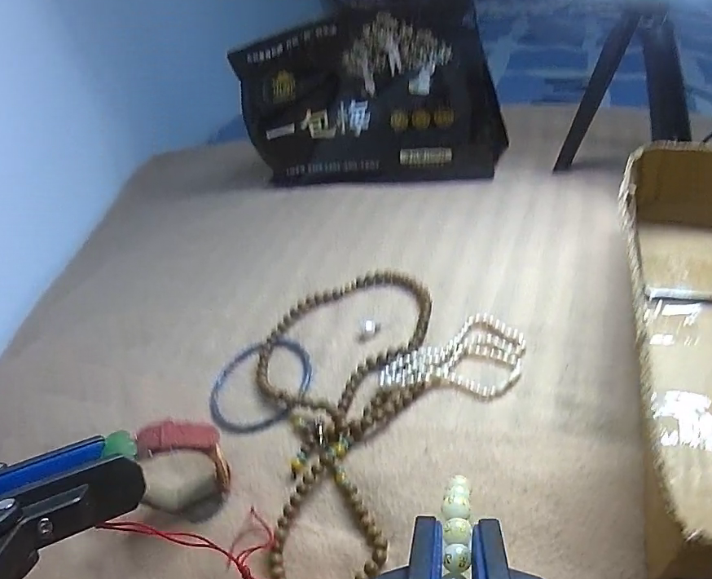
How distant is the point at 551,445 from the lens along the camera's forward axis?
21.3 centimetres

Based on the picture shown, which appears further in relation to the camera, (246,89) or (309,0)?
(309,0)

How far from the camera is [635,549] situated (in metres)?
0.163

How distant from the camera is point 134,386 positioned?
13.84 inches

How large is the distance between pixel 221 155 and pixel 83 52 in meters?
0.276

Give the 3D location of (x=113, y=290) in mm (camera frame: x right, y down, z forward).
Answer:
(-249, -10, 473)

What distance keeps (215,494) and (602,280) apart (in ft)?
0.856

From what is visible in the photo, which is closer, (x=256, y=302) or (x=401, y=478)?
(x=401, y=478)

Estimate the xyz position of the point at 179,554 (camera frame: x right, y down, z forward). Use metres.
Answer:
(-0.103, 0.136, 0.234)

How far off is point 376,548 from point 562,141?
387 millimetres

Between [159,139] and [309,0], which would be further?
[309,0]

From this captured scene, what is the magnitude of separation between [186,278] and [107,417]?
146 millimetres

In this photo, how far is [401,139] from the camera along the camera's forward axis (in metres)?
0.425

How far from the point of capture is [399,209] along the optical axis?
40.8cm

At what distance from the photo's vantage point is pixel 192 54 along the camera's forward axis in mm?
758

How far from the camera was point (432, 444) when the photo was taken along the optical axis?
0.237 m

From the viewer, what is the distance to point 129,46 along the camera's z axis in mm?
642

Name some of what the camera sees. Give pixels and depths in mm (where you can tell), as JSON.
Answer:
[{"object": "pale yellow bead bracelet", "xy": [456, 551]}, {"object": "pearl necklace", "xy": [476, 360]}, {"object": "ring-light tripod", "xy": [666, 81]}, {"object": "black printed bag", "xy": [371, 103], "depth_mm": 424}, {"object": "blue bangle", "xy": [257, 392]}, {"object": "red-strap watch", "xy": [183, 466], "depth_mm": 279}]
